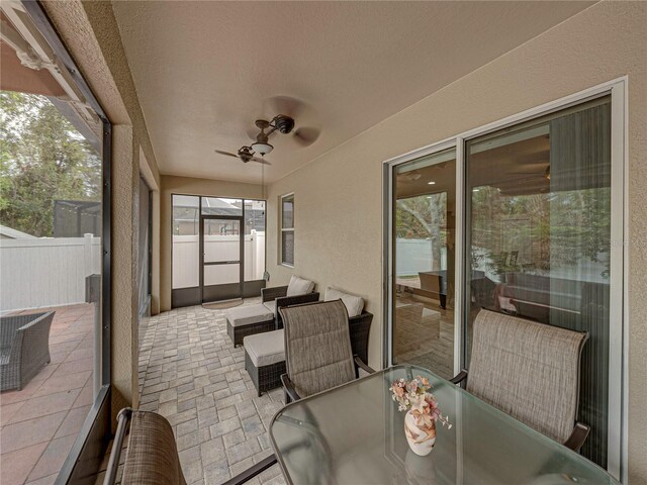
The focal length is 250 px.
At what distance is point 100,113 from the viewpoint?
1.72m

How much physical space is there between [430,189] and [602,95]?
3.85ft

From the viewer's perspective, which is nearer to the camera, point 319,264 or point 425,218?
point 425,218

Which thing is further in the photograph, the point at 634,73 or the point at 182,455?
the point at 182,455

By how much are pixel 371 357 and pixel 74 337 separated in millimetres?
2607

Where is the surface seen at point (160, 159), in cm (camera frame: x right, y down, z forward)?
(-265, -136, 411)

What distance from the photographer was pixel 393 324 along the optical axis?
2.80 meters

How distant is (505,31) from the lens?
5.03 feet

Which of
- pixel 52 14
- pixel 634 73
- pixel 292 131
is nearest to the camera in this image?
pixel 52 14

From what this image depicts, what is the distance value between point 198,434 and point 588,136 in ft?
11.1

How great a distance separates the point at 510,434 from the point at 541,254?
3.56 ft

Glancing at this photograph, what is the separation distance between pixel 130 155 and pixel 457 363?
120 inches

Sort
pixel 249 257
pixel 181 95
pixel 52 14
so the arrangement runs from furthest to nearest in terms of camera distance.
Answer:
1. pixel 249 257
2. pixel 181 95
3. pixel 52 14

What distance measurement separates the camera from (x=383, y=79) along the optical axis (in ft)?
6.55

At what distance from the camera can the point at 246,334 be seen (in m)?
3.49

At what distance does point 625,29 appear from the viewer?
128cm

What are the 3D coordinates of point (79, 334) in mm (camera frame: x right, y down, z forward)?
(-1461, 553, 1514)

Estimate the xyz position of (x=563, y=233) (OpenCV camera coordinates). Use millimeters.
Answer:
(1471, -53, 1550)

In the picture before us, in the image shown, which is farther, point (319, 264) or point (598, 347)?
point (319, 264)

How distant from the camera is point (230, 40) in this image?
5.31 ft

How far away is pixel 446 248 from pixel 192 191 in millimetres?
5166

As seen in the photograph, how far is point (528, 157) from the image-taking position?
1715 mm

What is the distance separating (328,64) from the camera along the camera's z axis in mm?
1820
